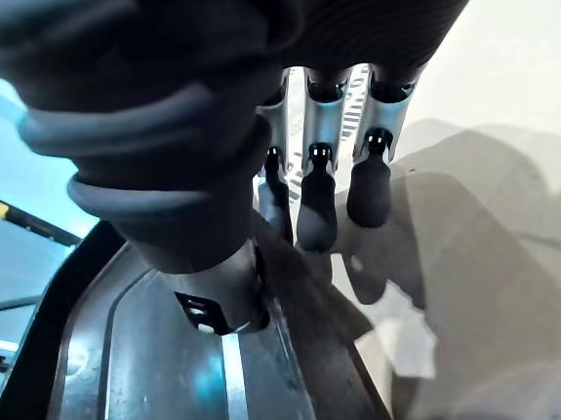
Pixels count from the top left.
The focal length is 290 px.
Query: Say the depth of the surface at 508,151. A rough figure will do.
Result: Roughly 5 in
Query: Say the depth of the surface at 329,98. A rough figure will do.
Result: Roughly 4 in
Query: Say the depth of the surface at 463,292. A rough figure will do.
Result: Roughly 4 in
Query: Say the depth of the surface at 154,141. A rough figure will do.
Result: Roughly 2 in
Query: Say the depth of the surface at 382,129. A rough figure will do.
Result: Roughly 5 in
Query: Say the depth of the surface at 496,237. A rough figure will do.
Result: Roughly 4 in
